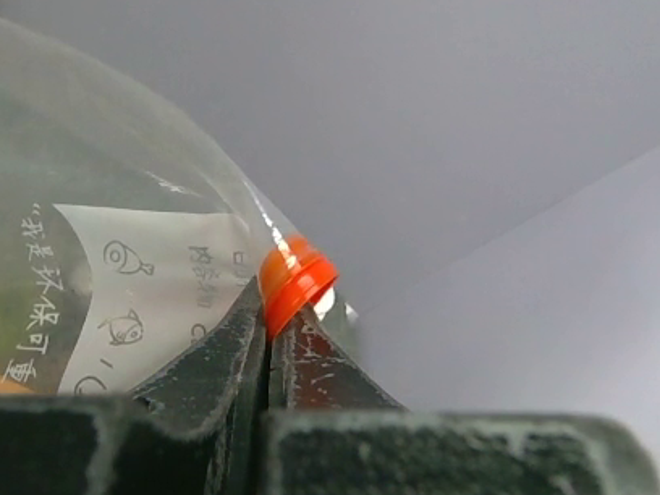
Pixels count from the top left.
### Taking the spot at <617, 68> as the closer one, how much farther is the spot at <481, 177> (cm)? No need to be exact. Digits only.
14

### Tell me how far into the scene the spot at <440, 209> sits, measured from the camera. (in cm) No need to be exact. Digits only.
109

### Give me the direct distance from the spot at <617, 68> to the spot at <440, 209>. (in cm) No need to be exact. Digits only.
35

### Which is at a greater distance from the camera, the spot at <544, 86> or the spot at <482, 398>?
spot at <482, 398>

### Please report the distance between the lens and the spot at <272, 160>. (in cm) No need to be exact. Digits only.
95

### How far apart are the spot at <482, 398> and the spot at <544, 86> in real space, point to point (cm)? No need to be exact. Digits only.
51

### Can you tell how far the spot at <575, 306> is from the camera (cm)? No need to be exact. Digits only.
103

